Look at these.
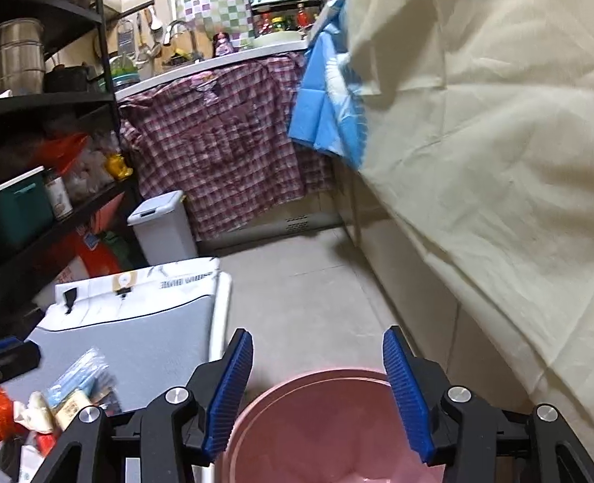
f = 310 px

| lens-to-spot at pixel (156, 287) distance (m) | 0.544 |
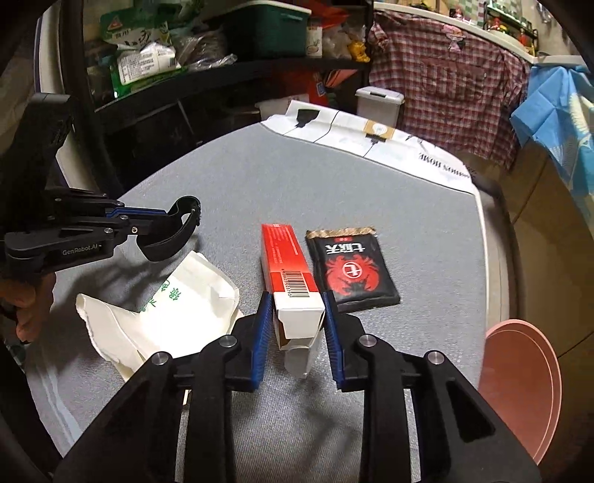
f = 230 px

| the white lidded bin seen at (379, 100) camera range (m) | 0.745 |
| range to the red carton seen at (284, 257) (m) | 0.143 |
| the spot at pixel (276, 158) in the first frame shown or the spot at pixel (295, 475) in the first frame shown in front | spot at pixel (295, 475) in the first frame shown |
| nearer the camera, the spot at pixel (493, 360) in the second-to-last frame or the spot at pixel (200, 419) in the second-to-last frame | spot at pixel (200, 419) in the second-to-last frame |
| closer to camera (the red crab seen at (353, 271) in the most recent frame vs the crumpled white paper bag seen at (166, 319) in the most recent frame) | crumpled white paper bag |
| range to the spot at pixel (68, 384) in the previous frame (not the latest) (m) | 0.307 |
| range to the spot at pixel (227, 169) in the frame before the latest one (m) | 1.224 |
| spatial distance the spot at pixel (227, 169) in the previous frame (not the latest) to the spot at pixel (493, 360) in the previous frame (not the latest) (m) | 1.144 |
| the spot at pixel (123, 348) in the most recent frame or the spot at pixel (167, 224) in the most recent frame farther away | spot at pixel (167, 224) in the most recent frame |
